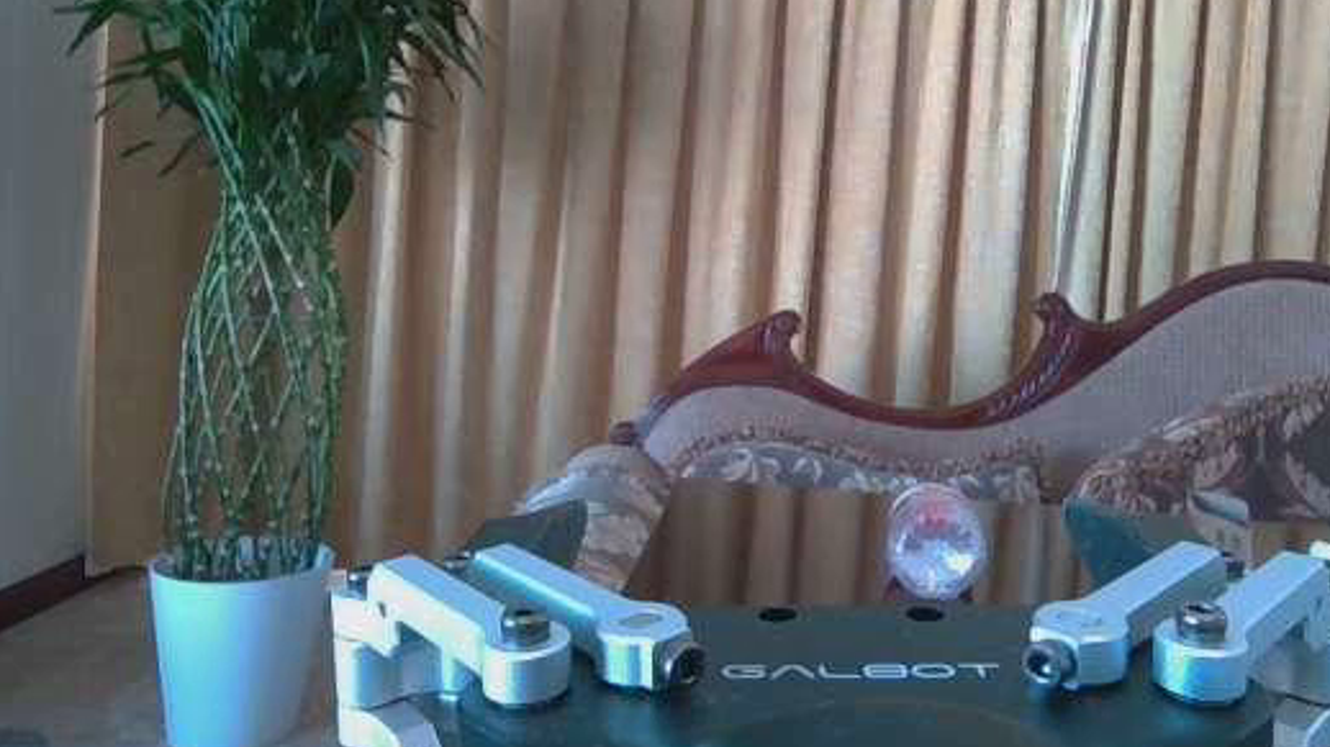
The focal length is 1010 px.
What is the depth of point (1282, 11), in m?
2.660
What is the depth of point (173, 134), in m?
2.566
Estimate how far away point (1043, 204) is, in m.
2.630
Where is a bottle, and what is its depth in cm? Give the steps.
Pixel: (933, 535)
Opposite edges: (887, 542), (987, 542)
Size in pixels = 987 − 887 = 100 px
Physical size ≈ 6.4 cm
Depth = focal length × physical size / size in pixels = 1010 × 6.4 / 100 = 64.6 cm
